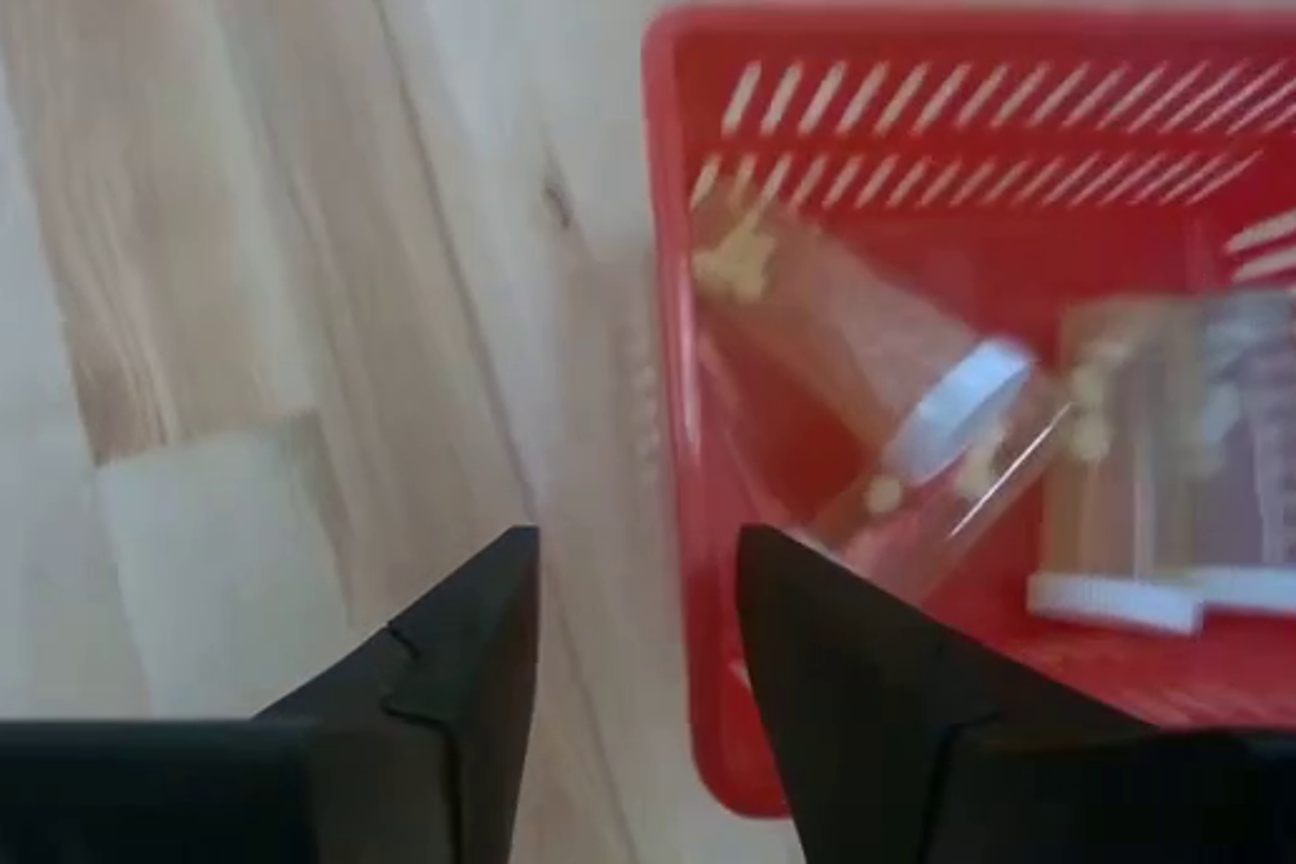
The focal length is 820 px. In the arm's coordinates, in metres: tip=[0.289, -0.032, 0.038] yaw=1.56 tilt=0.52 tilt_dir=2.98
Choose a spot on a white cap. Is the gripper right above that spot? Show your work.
White cap: pixel (965, 403)
Where the gripper would land: (586, 552)
Error right in the picture: about 0.058 m
Error up in the picture: about 0.025 m
Picture right, in the arm's axes = (cos(yaw), sin(yaw)) = (cos(1.56), sin(1.56)) = (0.011, 1.000)
Picture up, in the arm's axes = (-sin(yaw), cos(yaw)) = (-1.000, 0.011)
Move = error right * picture right + error up * picture up = 0.058 * (0.011, 1.000) + 0.025 * (-1.000, 0.011) = (-0.024, 0.058) m
Goal = tip + move = (0.289, -0.032) + (-0.024, 0.058) = (0.265, 0.026) m
Length of the move = sqrt((-0.024)^2 + 0.058^2) = 0.063 m
Lined up (within 0.02 m)? 0.063 >= 0.02, so no
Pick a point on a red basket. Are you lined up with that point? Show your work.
Red basket: pixel (1103, 146)
Where the gripper would land: (586, 552)
Error right in the picture: about 0.098 m
Error up in the picture: about 0.078 m
Picture right, in the arm's axes = (cos(yaw), sin(yaw)) = (cos(1.56), sin(1.56)) = (0.011, 1.000)
Picture up, in the arm's axes = (-sin(yaw), cos(yaw)) = (-1.000, 0.011)
Move = error right * picture right + error up * picture up = 0.098 * (0.011, 1.000) + 0.078 * (-1.000, 0.011) = (-0.077, 0.099) m
Goal = tip + move = (0.289, -0.032) + (-0.077, 0.099) = (0.212, 0.067) m
Length of the move = sqrt((-0.077)^2 + 0.099^2) = 0.125 m
Lined up (within 0.02 m)? 0.125 >= 0.02, so no
